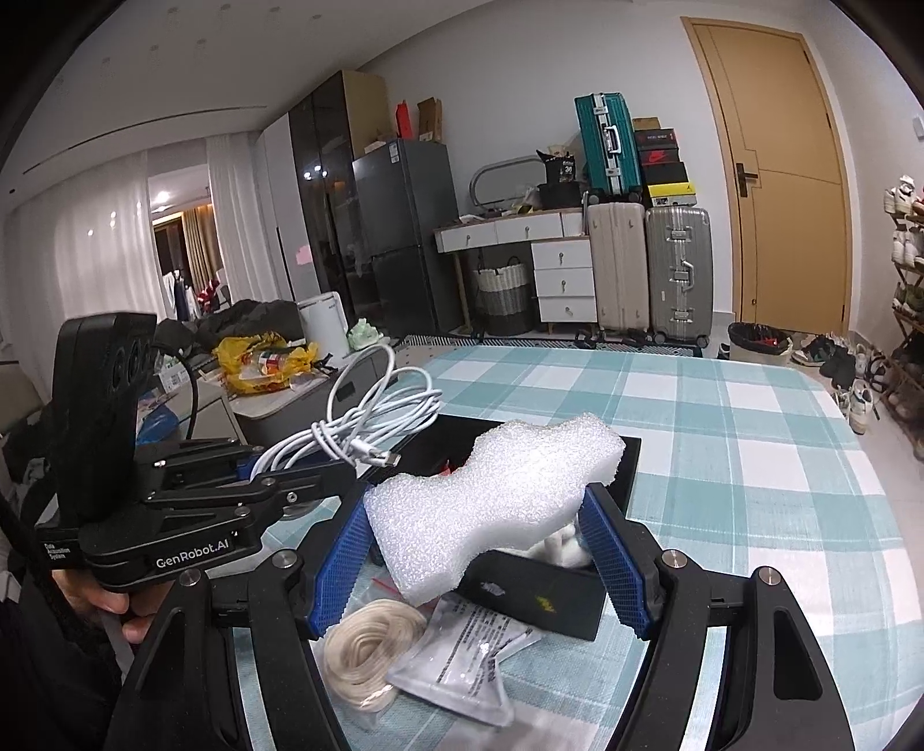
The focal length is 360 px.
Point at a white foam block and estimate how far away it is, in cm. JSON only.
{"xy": [498, 507], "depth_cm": 10.3}
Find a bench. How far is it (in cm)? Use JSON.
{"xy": [751, 463], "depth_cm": 27.0}
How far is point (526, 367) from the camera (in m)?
0.57
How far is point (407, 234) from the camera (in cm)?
216.2
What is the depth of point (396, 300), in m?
2.48
